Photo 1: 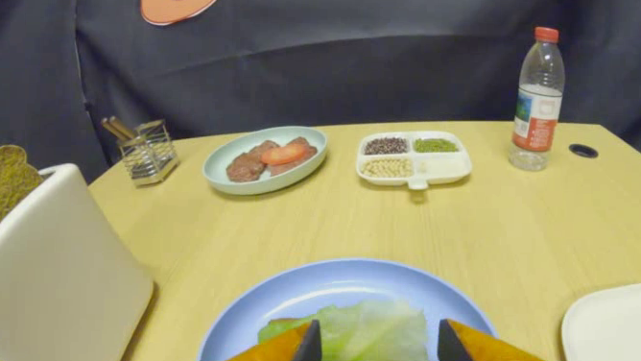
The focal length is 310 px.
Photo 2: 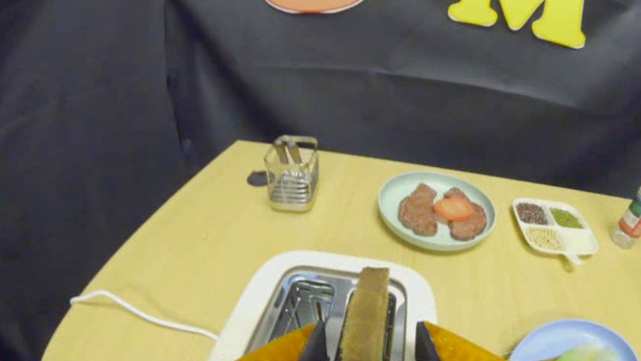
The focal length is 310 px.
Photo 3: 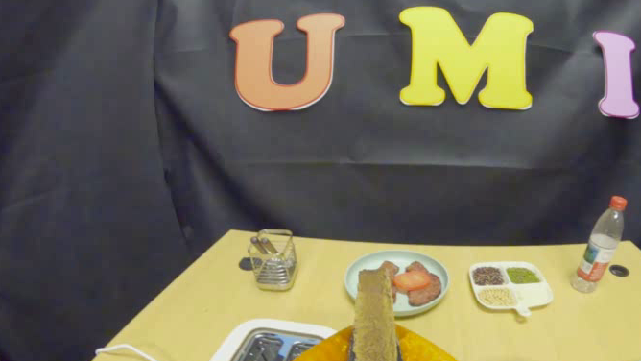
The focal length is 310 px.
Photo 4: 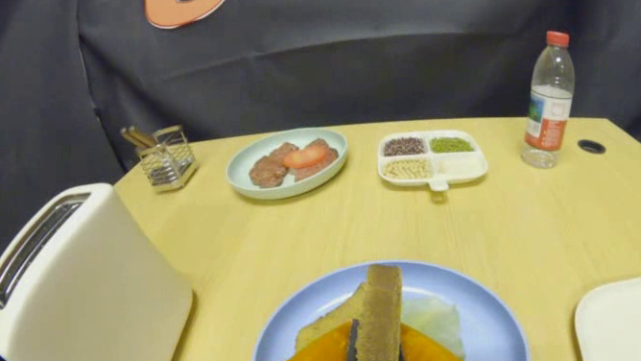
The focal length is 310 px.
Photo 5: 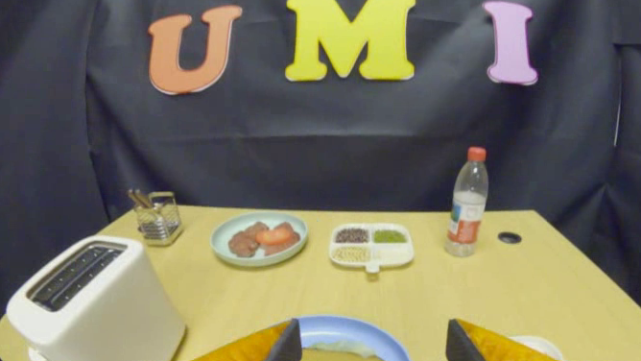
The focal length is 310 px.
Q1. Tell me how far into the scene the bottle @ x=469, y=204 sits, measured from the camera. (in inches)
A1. From the viewpoint of this photo, the bottle @ x=469, y=204 is 20.0 inches away.

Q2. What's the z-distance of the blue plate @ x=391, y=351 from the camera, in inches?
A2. Seen from the camera, the blue plate @ x=391, y=351 lies at a depth of 12.0 inches.

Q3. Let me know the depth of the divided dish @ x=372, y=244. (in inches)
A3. The photo places the divided dish @ x=372, y=244 at a depth of 23.4 inches.

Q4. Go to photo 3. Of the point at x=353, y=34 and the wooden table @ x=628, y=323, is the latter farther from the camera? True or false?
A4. false

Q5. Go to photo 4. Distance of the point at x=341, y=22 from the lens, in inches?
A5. Relative to the camera, the point at x=341, y=22 sits at a depth of 25.0 inches.

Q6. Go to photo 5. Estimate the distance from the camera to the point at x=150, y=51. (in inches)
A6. The depth at the point at x=150, y=51 is 31.8 inches.

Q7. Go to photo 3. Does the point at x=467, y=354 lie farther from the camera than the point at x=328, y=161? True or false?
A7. false

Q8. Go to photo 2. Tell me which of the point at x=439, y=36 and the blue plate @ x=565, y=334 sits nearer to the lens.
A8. Looking at the point at x=439, y=36 and the blue plate @ x=565, y=334, what sits nearer the lens is the blue plate @ x=565, y=334.

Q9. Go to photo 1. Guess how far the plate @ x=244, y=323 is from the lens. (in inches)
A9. From where the picture was taken, the plate @ x=244, y=323 is about 8.4 inches away.

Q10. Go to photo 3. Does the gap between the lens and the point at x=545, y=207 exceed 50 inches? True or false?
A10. false

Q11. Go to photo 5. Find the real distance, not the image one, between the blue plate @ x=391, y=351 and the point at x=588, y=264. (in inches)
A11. The distance separating the blue plate @ x=391, y=351 and the point at x=588, y=264 is roughly 19.3 inches.

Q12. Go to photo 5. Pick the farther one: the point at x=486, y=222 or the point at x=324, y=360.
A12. Out of the point at x=486, y=222 and the point at x=324, y=360, the one further from the camera is the point at x=486, y=222.

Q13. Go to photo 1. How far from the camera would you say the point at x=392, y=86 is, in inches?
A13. From the lens, the point at x=392, y=86 is about 26.8 inches away.

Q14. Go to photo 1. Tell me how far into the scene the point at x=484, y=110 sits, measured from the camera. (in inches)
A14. The z-distance from the camera to the point at x=484, y=110 is 26.3 inches.

